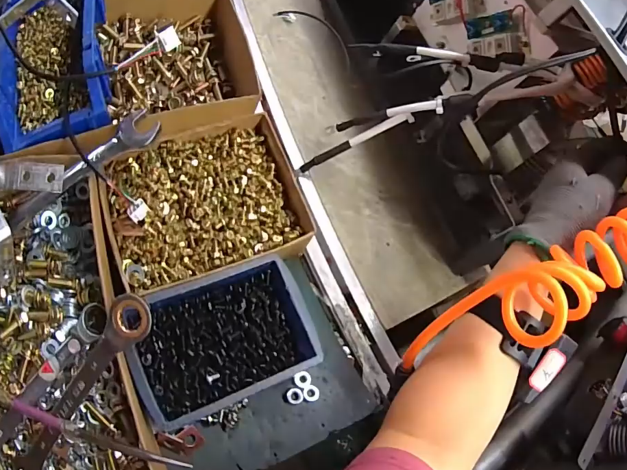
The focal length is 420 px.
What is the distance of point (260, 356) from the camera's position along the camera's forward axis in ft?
1.06

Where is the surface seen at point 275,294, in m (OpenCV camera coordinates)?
(-0.032, 0.047, 0.339)

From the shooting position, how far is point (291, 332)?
333mm

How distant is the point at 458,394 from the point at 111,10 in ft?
1.61

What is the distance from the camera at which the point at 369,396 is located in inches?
13.97

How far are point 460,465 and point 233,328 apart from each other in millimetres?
199

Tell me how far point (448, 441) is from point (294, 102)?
406mm

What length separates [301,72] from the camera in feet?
1.71

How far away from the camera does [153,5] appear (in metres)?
0.40

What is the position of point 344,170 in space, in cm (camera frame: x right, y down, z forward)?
(3.5, -7.3, 48.1)

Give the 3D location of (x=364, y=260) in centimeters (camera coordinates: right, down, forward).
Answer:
(5.4, 2.6, 44.4)

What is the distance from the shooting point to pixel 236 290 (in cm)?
33.4

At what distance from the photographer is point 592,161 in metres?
0.29

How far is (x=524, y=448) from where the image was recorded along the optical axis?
16.15 inches

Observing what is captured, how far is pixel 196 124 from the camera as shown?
37.6 centimetres
